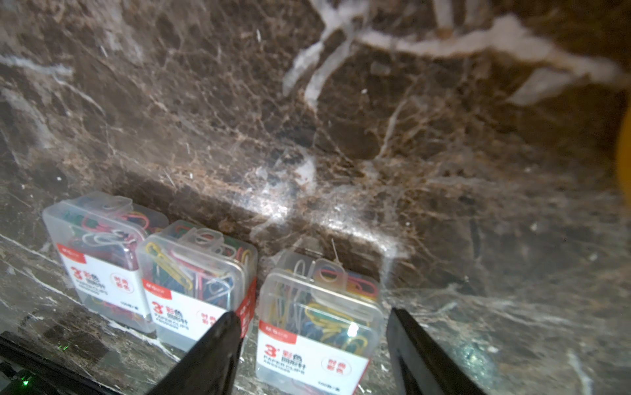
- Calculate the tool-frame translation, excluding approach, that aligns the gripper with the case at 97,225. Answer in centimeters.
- Left 10.6 cm / up 2.8 cm
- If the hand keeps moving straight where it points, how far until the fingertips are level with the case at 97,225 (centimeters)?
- 2.6 cm
